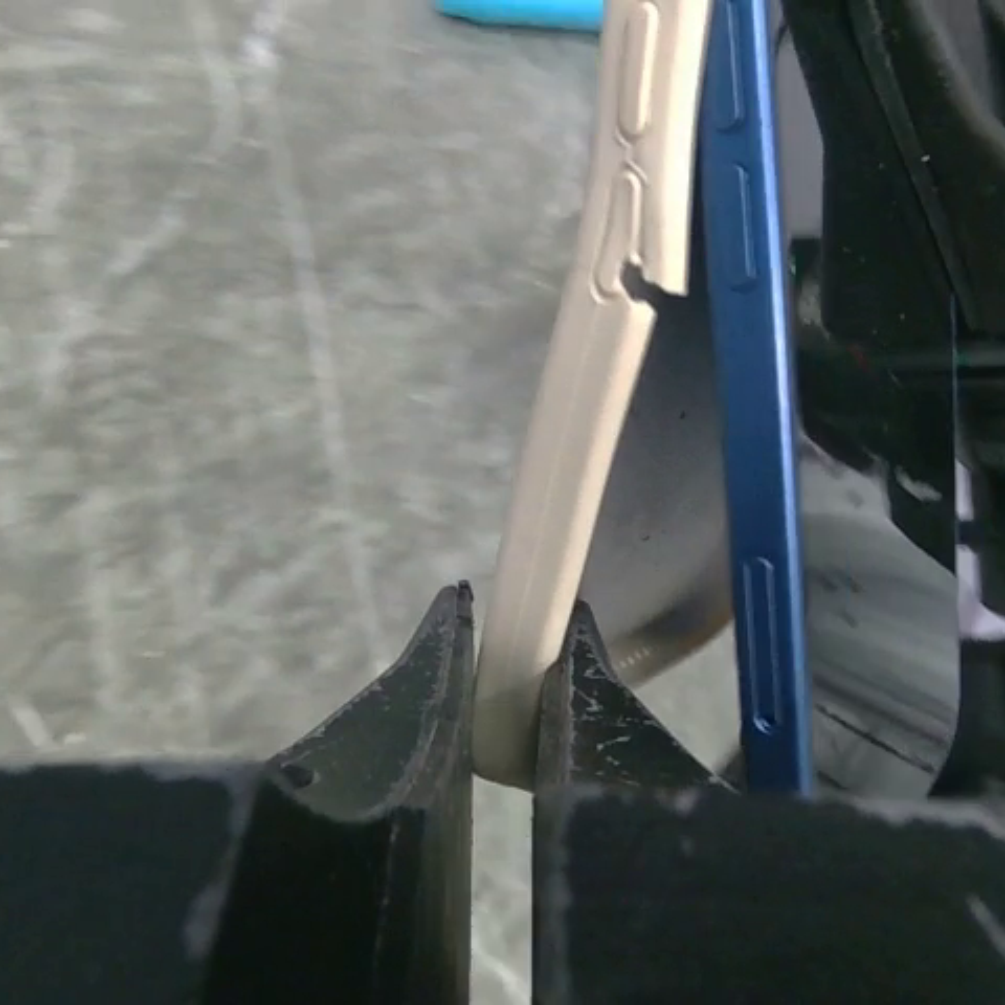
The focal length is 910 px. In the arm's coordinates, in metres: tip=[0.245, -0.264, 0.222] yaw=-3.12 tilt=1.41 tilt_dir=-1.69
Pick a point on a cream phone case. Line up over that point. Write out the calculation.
Cream phone case: pixel (631, 256)
Spot straight below the gripper: (115, 781)
Gap right in the picture ~ -0.029 m (measured in the arm's xy plane; from this camera angle, the point appears right of the landing spot)
Gap up in the picture ~ 0.023 m
Picture right, in the arm's axes = (cos(yaw), sin(yaw)) = (cos(-3.12), sin(-3.12)) = (-1.000, -0.022)
Picture up, in the arm's axes = (-sin(yaw), cos(yaw)) = (0.022, -1.000)
Move = gap right * picture right + gap up * picture up = -0.029 * (-1.000, -0.022) + 0.023 * (0.022, -1.000) = (0.030, -0.022) m
Target = tip + move = (0.245, -0.264) + (0.030, -0.022) = (0.275, -0.286) m
Length of the move = sqrt(0.030**2 + (-0.022)**2) = 0.037 m
Already lined up (within 0.02 m)? 0.037 >= 0.02, so no
